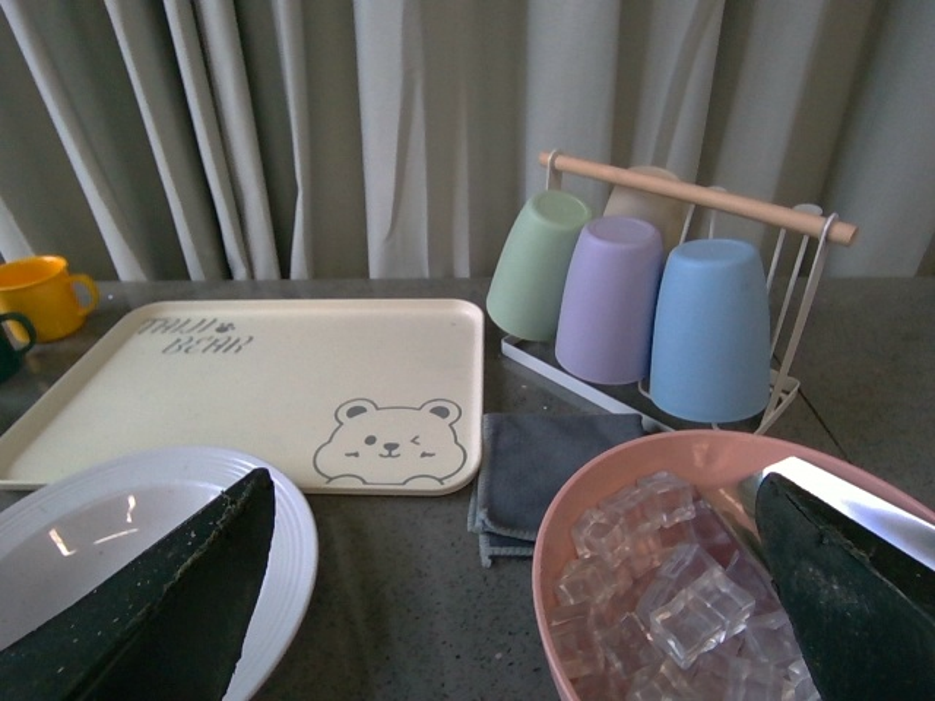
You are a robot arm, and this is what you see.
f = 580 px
- With respect to the grey cloth at [533, 451], is the cup rack at [804, 219] on the right or the left as seen in the photo?
1: right
2: left
- 1
- Should the cup rack at [804, 219] go down or up in the frame in order to reach the grey cloth at [533, 451]?
1: down
2: up
- 1
